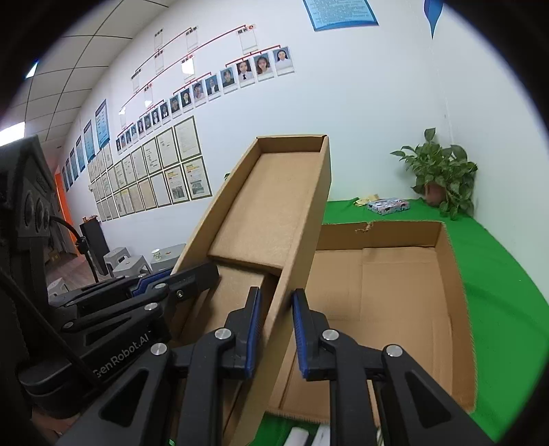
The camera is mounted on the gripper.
Tell me whether the surface at x=272, y=125 is closer to the camera than the surface at x=119, y=117.
Yes
What's the distance from my viewpoint to the surface at x=193, y=325?
It's 13.4 centimeters away.
The surface at x=172, y=176 nearer to the lens than the surface at x=337, y=356?
No
